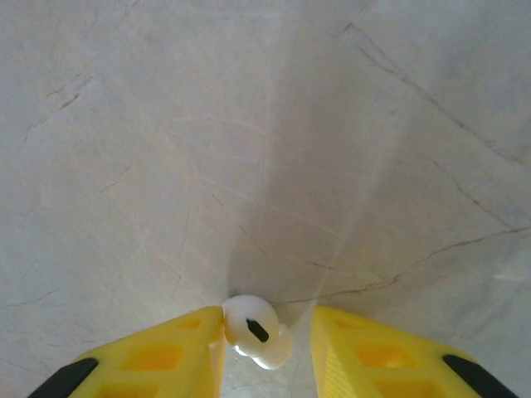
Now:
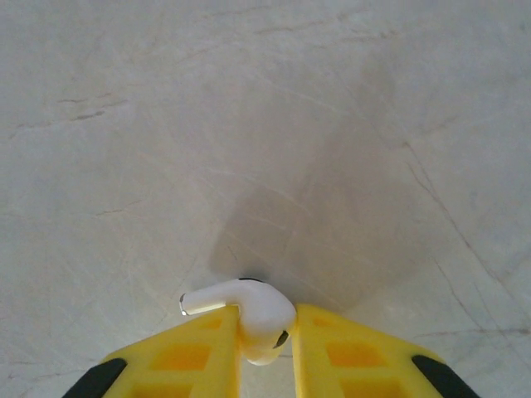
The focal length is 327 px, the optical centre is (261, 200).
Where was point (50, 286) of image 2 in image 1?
[87, 267]
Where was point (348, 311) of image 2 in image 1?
[347, 237]
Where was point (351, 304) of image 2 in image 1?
[348, 229]
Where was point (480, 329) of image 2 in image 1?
[511, 229]
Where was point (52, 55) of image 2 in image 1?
[31, 56]
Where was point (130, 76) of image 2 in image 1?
[88, 52]
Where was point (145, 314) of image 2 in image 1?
[164, 279]
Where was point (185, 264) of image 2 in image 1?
[181, 221]
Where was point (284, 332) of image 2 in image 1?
moved
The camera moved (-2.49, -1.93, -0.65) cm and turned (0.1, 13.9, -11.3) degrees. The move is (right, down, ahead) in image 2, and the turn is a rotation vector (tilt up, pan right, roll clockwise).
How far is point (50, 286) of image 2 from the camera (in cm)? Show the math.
In image 1: (87, 267)
Lens distortion: small
Without the rotation = (87, 267) rotated by (-0.1, -13.9, 11.3) degrees = (-45, 229)
Shift in x = -45 − 50 = -95 px
Pixels from centre = -45 − 261 = -306 px
Depth = (focal length × move right − pixels from centre × move ahead) / shift = (327 × (-2.49) − (-306) × (-0.65)) / (-95) = (-814.23 − 198.9) / (-95) = -1013.13 / (-95) = 10.7 cm
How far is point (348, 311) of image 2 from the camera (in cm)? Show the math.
In image 1: (347, 237)
Lens distortion: small
Without the rotation = (347, 237) rotated by (-0.1, -13.9, 11.3) degrees = (258, 244)
Shift in x = 258 − 348 = -90 px
Pixels from centre = 258 − 261 = -3 px
Depth = (focal length × move right − pixels from centre × move ahead) / shift = (327 × (-2.49) − (-3) × (-0.65)) / (-90) = (-814.23 − 1.95) / (-90) = -816.18 / (-90) = 9.1 cm
